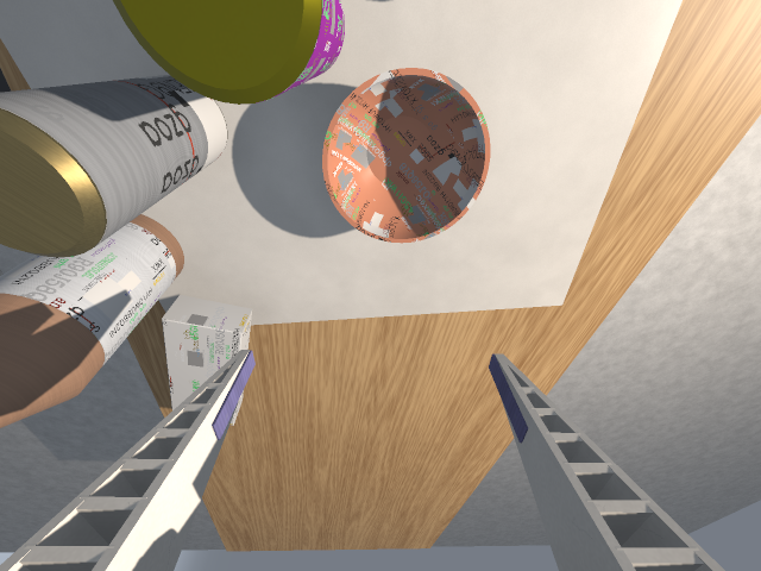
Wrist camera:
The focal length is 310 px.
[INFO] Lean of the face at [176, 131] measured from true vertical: 0 degrees
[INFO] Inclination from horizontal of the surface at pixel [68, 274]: 90 degrees
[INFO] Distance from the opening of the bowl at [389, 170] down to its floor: 4 cm
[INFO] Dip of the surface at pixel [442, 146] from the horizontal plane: 40 degrees
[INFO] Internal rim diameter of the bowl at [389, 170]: 10 cm
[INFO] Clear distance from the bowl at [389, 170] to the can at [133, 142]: 7 cm
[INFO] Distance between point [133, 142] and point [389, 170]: 15 cm
